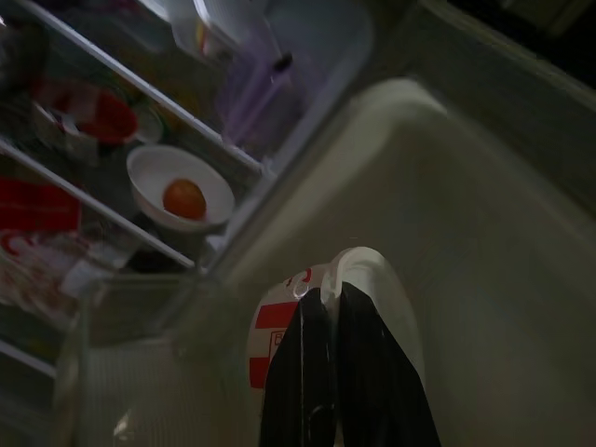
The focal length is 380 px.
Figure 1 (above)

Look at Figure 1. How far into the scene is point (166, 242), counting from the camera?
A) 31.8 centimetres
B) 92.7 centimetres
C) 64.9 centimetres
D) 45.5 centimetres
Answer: D) 45.5 centimetres
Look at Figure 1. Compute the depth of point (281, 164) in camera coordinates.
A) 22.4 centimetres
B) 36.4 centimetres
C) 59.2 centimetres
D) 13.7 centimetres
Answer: B) 36.4 centimetres
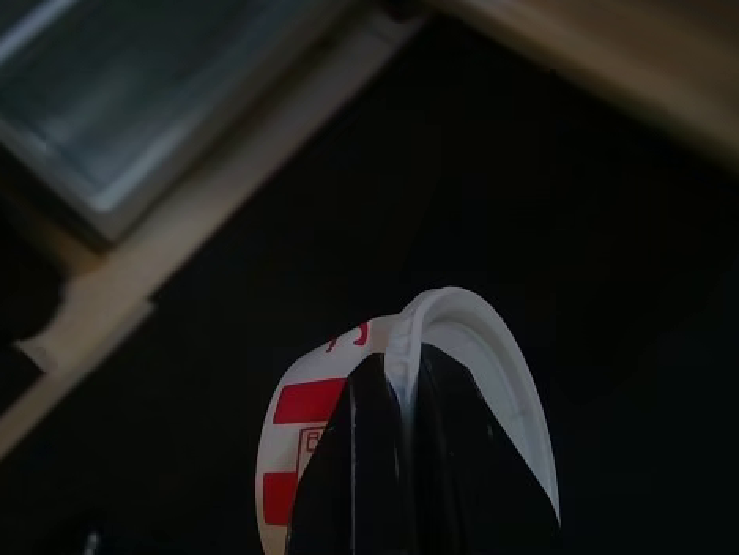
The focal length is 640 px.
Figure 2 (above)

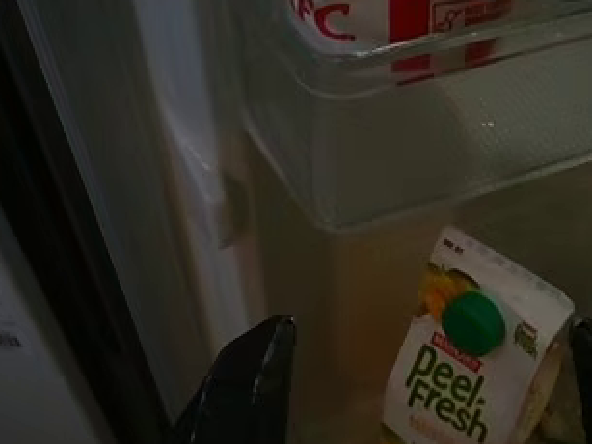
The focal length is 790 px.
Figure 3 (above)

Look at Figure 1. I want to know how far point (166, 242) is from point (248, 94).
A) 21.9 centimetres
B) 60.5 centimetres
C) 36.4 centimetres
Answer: A) 21.9 centimetres
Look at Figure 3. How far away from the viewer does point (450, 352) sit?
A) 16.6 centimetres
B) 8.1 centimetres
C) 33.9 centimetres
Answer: C) 33.9 centimetres
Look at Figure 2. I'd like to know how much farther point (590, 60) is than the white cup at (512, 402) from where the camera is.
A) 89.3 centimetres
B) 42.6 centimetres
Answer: B) 42.6 centimetres
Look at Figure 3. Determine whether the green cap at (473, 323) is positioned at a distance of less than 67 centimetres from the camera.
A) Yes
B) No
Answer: A) Yes
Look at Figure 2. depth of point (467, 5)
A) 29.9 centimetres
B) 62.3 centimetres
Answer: B) 62.3 centimetres
